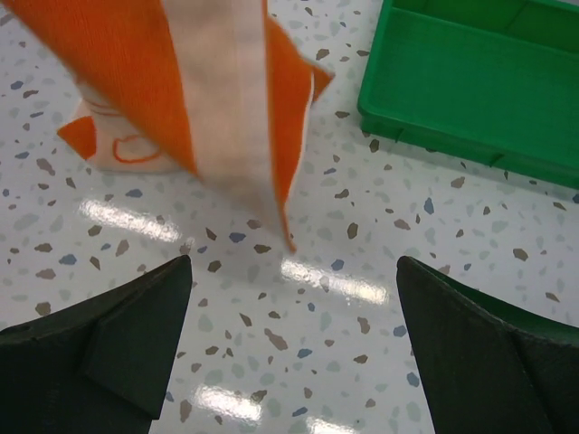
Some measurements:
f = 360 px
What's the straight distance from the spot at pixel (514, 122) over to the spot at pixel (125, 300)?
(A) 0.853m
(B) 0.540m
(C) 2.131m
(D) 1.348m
(B) 0.540m
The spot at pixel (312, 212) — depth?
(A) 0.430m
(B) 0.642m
(A) 0.430m
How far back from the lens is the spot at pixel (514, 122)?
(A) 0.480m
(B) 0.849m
(A) 0.480m
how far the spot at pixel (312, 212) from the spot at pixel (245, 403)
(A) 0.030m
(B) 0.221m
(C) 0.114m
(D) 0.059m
(B) 0.221m
